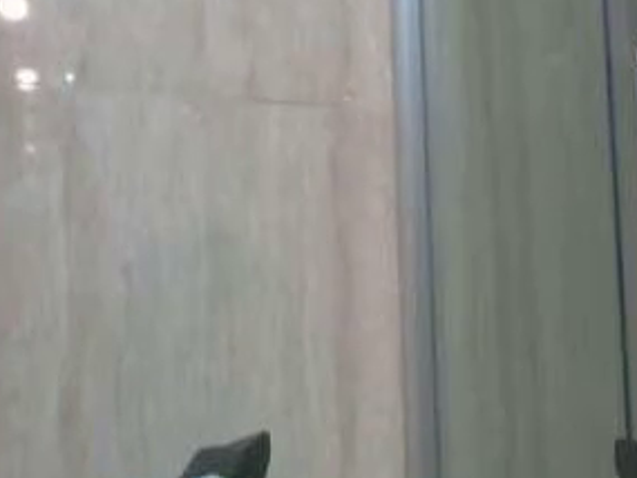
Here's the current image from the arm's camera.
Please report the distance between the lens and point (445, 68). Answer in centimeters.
Looks like 92.1cm.
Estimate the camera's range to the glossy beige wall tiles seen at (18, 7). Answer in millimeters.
Roughly 829mm from the viewpoint.
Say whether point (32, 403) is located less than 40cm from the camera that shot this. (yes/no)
no
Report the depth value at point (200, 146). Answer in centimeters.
Estimated at 87.5cm.
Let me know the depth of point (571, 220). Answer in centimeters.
The depth is 70.5cm.
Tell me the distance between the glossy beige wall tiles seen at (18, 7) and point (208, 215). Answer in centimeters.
Estimated: 26.2cm.
